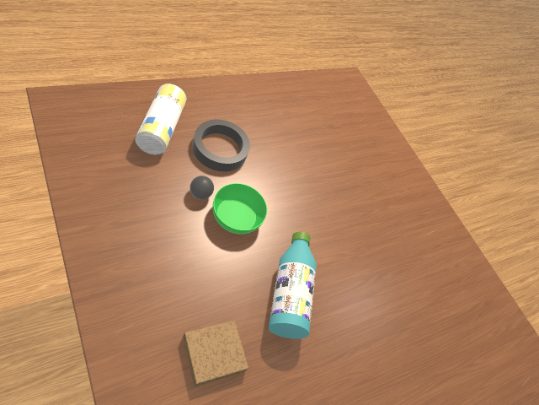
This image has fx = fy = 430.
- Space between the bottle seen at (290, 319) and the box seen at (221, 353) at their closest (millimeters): 44 mm
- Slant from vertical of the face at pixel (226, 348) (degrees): 90°
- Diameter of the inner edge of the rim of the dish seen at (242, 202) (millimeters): 88 mm
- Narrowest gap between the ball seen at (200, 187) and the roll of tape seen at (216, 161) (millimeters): 40 mm
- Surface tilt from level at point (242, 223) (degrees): 0°
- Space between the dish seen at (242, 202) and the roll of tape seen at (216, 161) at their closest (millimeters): 49 mm
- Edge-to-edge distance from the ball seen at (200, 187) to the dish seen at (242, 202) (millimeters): 8 mm
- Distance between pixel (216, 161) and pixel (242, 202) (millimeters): 85 mm
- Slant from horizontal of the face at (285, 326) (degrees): 89°
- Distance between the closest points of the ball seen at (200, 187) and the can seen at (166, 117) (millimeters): 73 mm
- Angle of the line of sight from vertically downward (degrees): 37°
